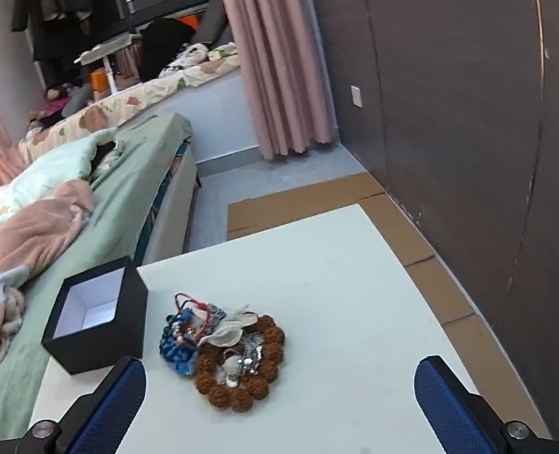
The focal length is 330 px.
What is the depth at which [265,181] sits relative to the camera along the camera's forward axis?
1.670 metres

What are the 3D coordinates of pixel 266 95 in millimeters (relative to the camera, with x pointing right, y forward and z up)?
(-64, 1583, 671)

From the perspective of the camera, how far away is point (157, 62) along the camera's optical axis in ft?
5.745

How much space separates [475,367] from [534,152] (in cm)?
49.1

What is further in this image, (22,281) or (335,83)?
(335,83)

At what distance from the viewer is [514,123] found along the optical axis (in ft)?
1.558

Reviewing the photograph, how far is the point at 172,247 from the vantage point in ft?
3.250

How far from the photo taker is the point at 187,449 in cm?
21.0

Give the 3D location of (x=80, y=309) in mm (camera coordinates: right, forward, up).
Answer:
(-262, 367, -102)

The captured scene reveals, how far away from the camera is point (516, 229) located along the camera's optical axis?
0.541m

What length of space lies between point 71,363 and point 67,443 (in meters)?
0.307

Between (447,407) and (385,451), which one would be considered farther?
(385,451)

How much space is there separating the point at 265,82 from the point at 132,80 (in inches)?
42.96

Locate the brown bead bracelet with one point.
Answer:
(246, 378)

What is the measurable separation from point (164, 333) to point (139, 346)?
31 mm

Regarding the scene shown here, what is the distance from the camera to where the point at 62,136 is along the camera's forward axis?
162.1 cm

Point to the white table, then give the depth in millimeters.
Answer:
(328, 434), 202 millimeters

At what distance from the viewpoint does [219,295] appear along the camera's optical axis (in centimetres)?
36.2

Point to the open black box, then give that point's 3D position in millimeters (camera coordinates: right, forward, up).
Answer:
[97,327], at (-176, 272, -92)

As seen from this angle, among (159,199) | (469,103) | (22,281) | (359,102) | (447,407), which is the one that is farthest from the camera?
(359,102)
